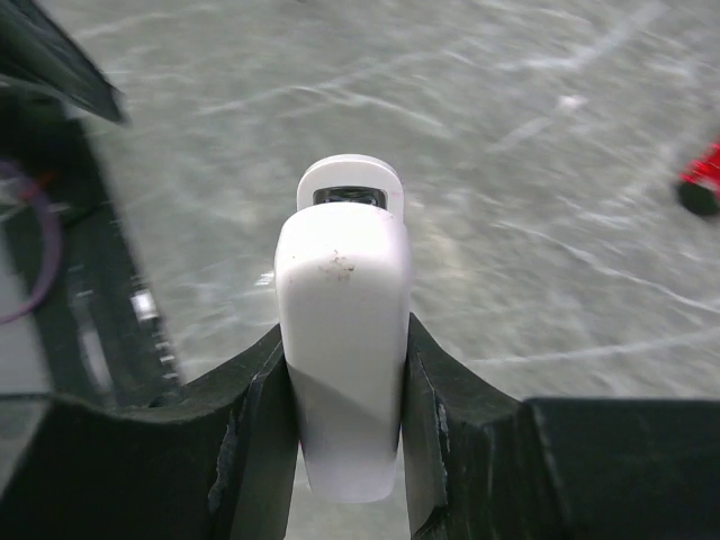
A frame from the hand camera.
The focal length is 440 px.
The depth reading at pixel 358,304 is 9.0 centimetres.
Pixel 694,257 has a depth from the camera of 33.7 centimetres.
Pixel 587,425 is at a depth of 3.3 centimetres.
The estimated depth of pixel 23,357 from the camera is 41.9 centimetres.
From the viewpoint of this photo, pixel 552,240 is 35.9 centimetres away.
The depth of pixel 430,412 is 7.5 centimetres.
